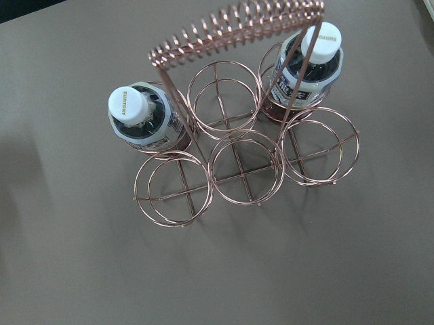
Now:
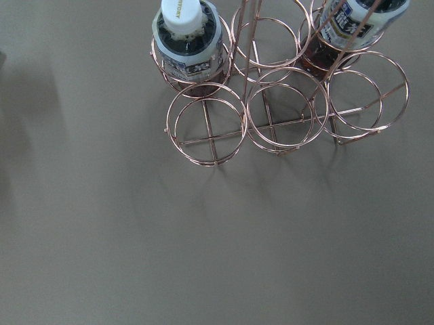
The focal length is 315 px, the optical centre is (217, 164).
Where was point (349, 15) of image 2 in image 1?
[288, 84]
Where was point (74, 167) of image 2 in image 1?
[60, 230]
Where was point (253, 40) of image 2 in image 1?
[219, 96]
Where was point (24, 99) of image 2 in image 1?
[10, 170]
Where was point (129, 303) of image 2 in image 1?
out of view
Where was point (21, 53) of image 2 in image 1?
[5, 127]
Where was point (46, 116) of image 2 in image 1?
[31, 184]
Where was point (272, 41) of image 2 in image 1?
[237, 94]
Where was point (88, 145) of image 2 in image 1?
[72, 208]
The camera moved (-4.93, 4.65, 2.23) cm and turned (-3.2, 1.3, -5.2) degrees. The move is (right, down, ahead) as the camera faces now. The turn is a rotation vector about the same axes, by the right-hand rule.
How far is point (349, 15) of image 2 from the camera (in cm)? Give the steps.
In image 1: (288, 84)
Lens distortion: small
Corrected for the turn = (288, 84) rotated by (3.2, -1.3, 5.2) degrees = (289, 72)
Shift in x = 289 - 349 = -60 px
Pixels from centre = 289 - 217 = 72 px
Depth = (focal length * move right - pixels from centre * move ahead) / shift = (315 * (-4.93) - 72 * 2.23) / (-60) = (-1552.95 - 160.56) / (-60) = -1713.51 / (-60) = 28.6 cm
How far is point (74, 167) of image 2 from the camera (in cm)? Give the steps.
In image 1: (60, 230)
Lens distortion: small
Corrected for the turn = (60, 230) rotated by (3.2, -1.3, 5.2) degrees = (48, 198)
Shift in y = 198 - 167 = 31 px
Pixels from centre = 198 - 164 = 34 px
Depth = (focal length * move down - pixels from centre * move ahead) / shift = (315 * 4.65 - 34 * 2.23) / 31 = (1464.75 - 75.82) / 31 = 1388.93 / 31 = 44.8 cm
